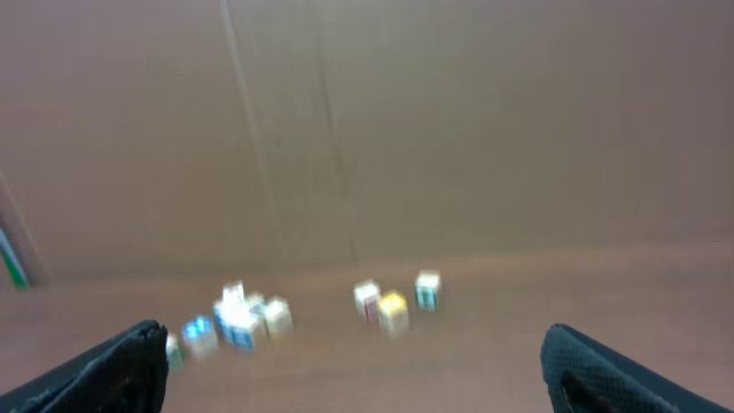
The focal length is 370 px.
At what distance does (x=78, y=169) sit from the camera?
745 mm

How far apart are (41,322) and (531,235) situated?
869mm

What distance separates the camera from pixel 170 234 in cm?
74.6

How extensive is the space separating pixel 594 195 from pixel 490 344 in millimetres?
314

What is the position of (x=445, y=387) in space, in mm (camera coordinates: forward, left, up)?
(363, -80, -179)

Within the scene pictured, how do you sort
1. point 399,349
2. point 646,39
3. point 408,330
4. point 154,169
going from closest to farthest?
1. point 399,349
2. point 408,330
3. point 646,39
4. point 154,169

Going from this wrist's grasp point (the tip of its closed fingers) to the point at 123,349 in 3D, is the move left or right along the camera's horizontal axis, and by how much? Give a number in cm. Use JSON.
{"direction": "left", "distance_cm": 5.1}

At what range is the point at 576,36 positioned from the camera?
20.02 inches

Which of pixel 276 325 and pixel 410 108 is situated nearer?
pixel 276 325

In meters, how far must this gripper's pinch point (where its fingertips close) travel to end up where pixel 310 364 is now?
0.37

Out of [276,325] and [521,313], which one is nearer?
[521,313]

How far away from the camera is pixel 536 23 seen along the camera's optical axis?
513 millimetres

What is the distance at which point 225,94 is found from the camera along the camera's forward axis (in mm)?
627

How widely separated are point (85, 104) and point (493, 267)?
2.577 ft

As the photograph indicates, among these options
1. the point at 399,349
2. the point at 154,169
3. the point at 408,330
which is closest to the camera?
the point at 399,349

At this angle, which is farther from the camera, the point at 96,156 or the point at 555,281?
the point at 96,156

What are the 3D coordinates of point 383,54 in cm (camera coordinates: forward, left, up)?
(56.0, -3.0, 22.7)

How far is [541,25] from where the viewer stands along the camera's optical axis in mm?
512

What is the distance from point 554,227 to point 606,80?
22.6 centimetres

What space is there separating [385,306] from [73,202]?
0.72m

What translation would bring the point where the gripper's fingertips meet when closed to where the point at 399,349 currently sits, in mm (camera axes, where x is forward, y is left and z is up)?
(335, -42, -132)

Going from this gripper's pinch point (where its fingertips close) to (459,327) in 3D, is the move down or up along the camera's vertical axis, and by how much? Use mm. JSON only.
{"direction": "down", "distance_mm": 113}

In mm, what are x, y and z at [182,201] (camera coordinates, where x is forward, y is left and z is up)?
(713, 348, 7)

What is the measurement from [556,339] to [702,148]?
62.1cm

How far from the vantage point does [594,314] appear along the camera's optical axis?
425 millimetres

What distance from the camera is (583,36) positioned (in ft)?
1.66

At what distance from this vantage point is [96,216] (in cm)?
77.5
